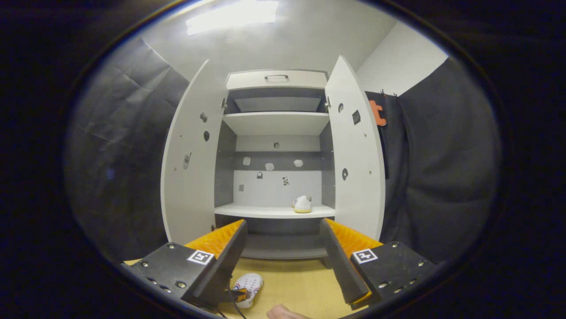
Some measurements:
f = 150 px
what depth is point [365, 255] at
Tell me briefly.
The camera is separated from point [365, 255] by 6.0 cm.
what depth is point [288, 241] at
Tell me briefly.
The camera is separated from point [288, 241] by 57.8 cm.
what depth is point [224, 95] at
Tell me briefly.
The camera is separated from point [224, 95] by 51.7 cm.
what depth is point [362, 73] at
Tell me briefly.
The camera is separated from point [362, 73] by 153.4 cm.
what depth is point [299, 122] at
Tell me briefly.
The camera is separated from point [299, 122] by 68.6 cm.
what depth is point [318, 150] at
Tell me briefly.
The camera is separated from point [318, 150] by 82.6 cm.
